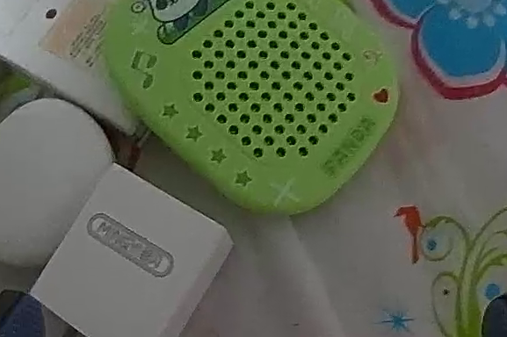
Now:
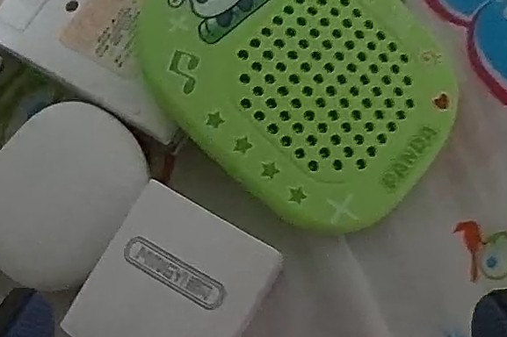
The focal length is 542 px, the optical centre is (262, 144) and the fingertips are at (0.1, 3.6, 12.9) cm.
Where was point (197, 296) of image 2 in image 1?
[149, 265]
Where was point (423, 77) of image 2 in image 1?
[364, 73]
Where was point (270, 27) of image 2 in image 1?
[221, 30]
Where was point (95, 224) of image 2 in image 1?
[63, 203]
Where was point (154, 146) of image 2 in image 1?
[120, 137]
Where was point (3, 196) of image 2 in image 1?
out of view
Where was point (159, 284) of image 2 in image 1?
[116, 255]
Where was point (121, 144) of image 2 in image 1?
[89, 134]
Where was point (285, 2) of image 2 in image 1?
[236, 7]
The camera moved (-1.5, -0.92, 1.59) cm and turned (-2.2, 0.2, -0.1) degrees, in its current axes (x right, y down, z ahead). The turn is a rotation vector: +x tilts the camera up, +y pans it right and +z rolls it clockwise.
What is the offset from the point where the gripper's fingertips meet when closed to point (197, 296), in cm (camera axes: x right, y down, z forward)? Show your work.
In image 1: (149, 265)
Lens distortion: small
With the camera's turn undone = (149, 265) rotated by (2.2, -0.2, 0.1) degrees = (148, 243)
Parallax in y = 243 - 296 = -53 px
Pixels from centre = 243 - 144 = 99 px
Depth = (focal length · move down - pixels from centre · move ahead) / parallax = (542 · (-0.92) - 99 · 1.59) / (-53) = (-498.64 - 157.41) / (-53) = -656.05 / (-53) = 12.4 cm
Right of the camera = (x - centre x) · depth / focal length = (197 - 262) · 12.4 / 542 = -1.5 cm
Down from the camera = (y - centre y) · depth / focal length = (296 - 144) · 12.4 / 542 = 3.5 cm
From the fingertips = (right, down, depth) - fingertips = (-1.5, 3.5, 12.4) - (0.1, 3.6, 12.9) = (-1.6, -0.1, -0.5) cm
Between the fingers? yes
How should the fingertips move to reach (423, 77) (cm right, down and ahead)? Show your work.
In image 1: (364, 73)
Lens distortion: small
With the camera's turn undone = (364, 73) rotated by (2.2, -0.2, 0.1) degrees = (363, 52)
Parallax in x = 363 - 423 = -60 px
Pixels from centre = 363 - 262 = 101 px
Depth = (focal length · move right - pixels from centre · move ahead) / parallax = (542 · (-1.5) - 101 · 1.59) / (-60) = (-813 - 160.59) / (-60) = -973.59 / (-60) = 16.2 cm
Right of the camera ≈ 5.0 cm
Down from the camera ≈ -2.1 cm
From the fingertips = (right, down, depth) - fingertips = (5.0, -2.1, 16.2) - (0.1, 3.6, 12.9) = (4.9, -5.7, 3.3) cm
Between the fingers? no
